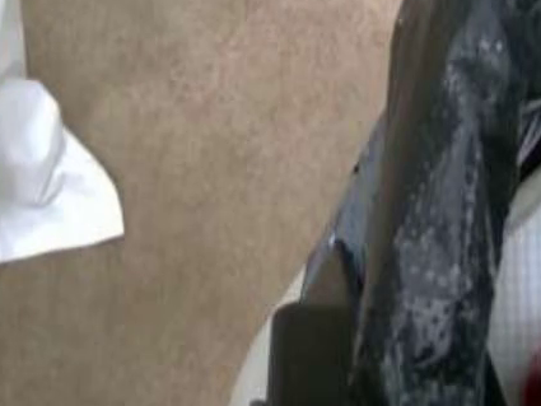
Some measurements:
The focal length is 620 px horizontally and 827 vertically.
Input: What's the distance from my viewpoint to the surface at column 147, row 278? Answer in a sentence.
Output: The distance between the lens and the surface at column 147, row 278 is 49.8 cm.
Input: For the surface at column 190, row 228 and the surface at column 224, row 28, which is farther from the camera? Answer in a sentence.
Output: In terms of distance to the camera, between the surface at column 190, row 228 and the surface at column 224, row 28 the larger belongs to the surface at column 224, row 28.
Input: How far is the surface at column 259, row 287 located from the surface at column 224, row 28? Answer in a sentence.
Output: The direct distance between the surface at column 259, row 287 and the surface at column 224, row 28 works out to 21.7 cm.
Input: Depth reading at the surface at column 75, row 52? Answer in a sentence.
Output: The depth of the surface at column 75, row 52 is 57.1 cm.
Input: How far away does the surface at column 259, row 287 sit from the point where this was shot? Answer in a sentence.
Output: The surface at column 259, row 287 has a depth from the camera of 52.3 cm.
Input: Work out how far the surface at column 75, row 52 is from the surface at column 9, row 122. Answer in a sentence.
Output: distance from the surface at column 75, row 52 to the surface at column 9, row 122 is roughly 11.0 cm
